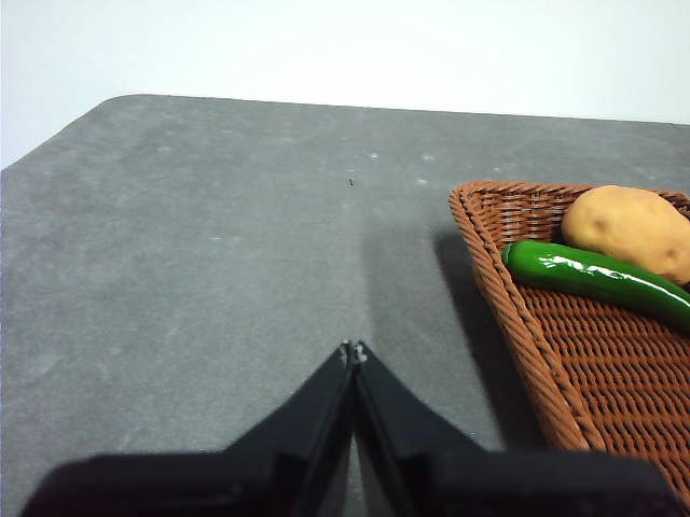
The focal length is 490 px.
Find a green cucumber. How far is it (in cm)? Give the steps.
Pixel: (540, 264)
Edges: (593, 298), (606, 255)
Apparent size = √((606 - 593)² + (298 - 255)²) = 45 px
True size ≈ 2.9 cm
Depth = focal length × true size / apparent size = 490 × 2.9 / 45 = 31.6 cm
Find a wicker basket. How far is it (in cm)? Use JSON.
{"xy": [605, 371], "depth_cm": 28.2}
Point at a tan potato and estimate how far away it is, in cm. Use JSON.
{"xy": [631, 225], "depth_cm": 32.3}
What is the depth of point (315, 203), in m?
0.46
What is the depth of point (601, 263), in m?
0.33
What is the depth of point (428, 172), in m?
0.54
